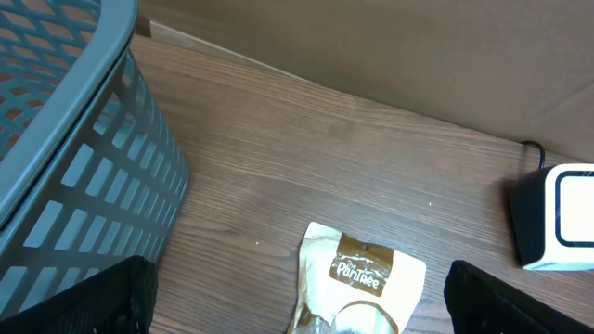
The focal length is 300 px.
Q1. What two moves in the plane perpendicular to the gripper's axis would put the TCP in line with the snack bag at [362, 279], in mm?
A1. 77 millimetres to the right / 205 millimetres down

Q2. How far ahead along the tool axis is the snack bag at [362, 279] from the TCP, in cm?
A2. 19.2 centimetres

